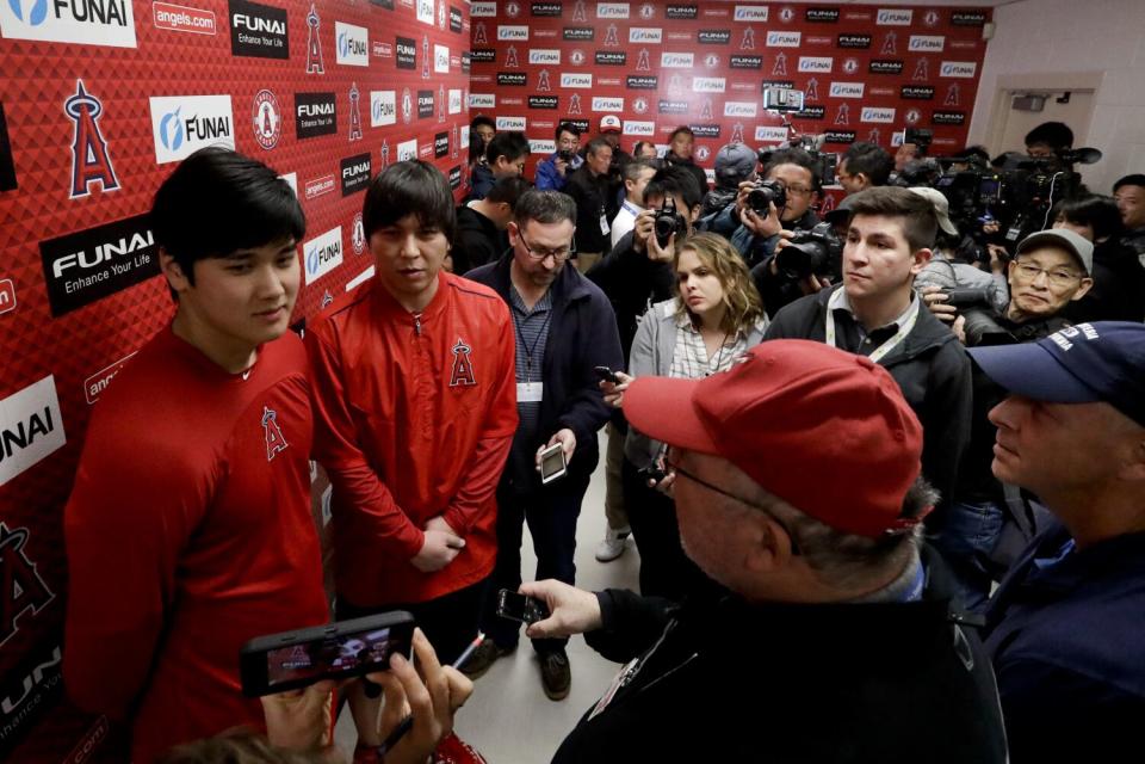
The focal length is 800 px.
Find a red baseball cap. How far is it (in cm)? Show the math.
Pixel: (798, 429)
Edges: (636, 381), (920, 467)
Span in pixels = sqrt((920 - 636)^2 + (467 - 381)^2) = 297 px
Actual span: about 22.9 cm
Depth = focal length * actual span / span in pixels = 800 * 22.9 / 297 = 61.7 cm
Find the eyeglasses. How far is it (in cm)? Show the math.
Pixel: (734, 498)
Edges: (666, 458), (802, 553)
Span in pixels = sqrt((802 - 666)^2 + (553 - 458)^2) = 166 px
Actual span: about 14.4 cm
Depth = focal length * actual span / span in pixels = 800 * 14.4 / 166 = 69.4 cm
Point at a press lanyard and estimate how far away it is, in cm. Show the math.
Pixel: (885, 345)
Edges: (827, 318), (909, 332)
Span in pixels = sqrt((909 - 827)^2 + (332 - 318)^2) = 83 px
Actual span: about 13.7 cm
Depth = focal length * actual span / span in pixels = 800 * 13.7 / 83 = 132.0 cm
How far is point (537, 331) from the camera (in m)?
1.52
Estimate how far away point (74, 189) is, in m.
0.89
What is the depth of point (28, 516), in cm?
86.5
